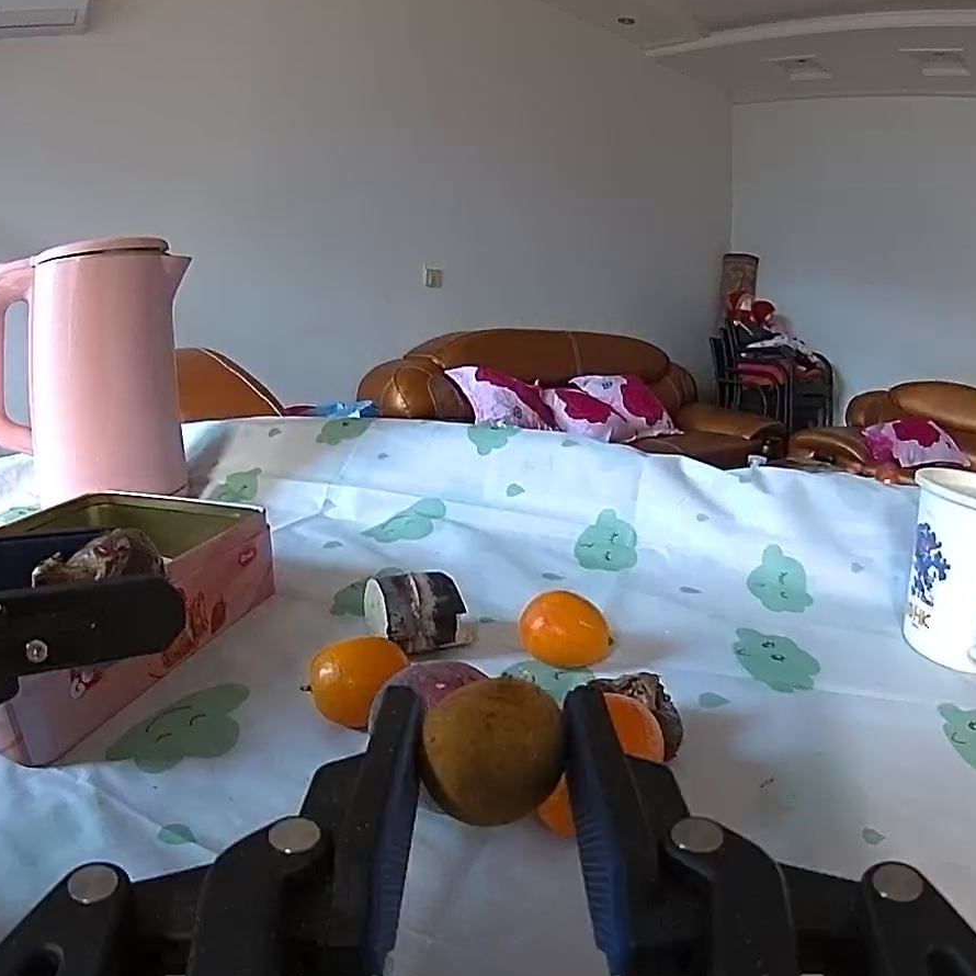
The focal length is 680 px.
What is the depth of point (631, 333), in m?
3.92
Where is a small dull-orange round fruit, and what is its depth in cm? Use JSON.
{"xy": [348, 670], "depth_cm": 24.6}
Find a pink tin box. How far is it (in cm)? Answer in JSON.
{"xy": [214, 546], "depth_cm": 31.8}
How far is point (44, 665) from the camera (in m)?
0.12
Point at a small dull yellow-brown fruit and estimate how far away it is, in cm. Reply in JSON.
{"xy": [494, 739], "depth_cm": 10.4}
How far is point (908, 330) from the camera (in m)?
3.48
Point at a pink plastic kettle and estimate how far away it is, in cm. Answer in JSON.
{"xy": [104, 413], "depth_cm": 46.5}
